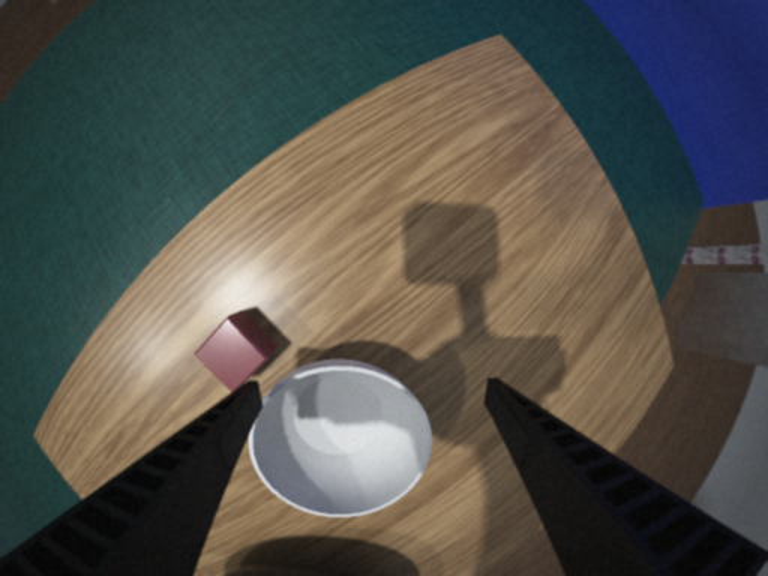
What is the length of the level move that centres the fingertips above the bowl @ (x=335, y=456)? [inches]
approximately 1.6 inches
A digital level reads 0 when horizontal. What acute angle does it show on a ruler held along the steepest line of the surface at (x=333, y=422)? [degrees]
approximately 0°
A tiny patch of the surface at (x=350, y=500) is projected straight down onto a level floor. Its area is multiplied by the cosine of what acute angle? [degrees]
approximately 82°
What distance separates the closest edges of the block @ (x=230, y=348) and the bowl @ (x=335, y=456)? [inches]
approximately 0.5 inches
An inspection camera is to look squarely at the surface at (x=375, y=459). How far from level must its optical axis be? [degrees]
approximately 37°
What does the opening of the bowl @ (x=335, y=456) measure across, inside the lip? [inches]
approximately 3.5 inches
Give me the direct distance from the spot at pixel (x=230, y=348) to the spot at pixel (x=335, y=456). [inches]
approximately 3.9 inches
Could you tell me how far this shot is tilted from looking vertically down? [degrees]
approximately 10°
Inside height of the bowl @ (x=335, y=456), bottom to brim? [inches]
approximately 1.6 inches
